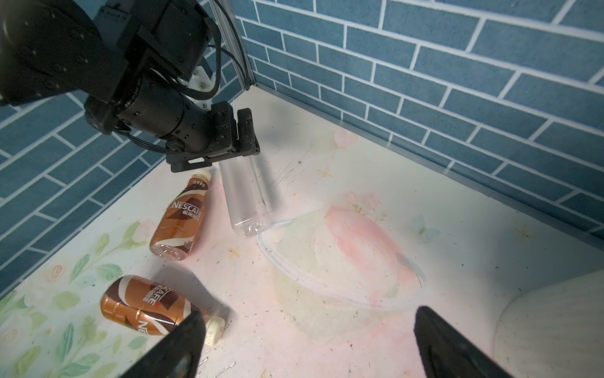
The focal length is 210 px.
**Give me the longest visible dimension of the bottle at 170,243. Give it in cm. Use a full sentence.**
At full length, the bottle at 170,243 measures close to 16.6 cm.

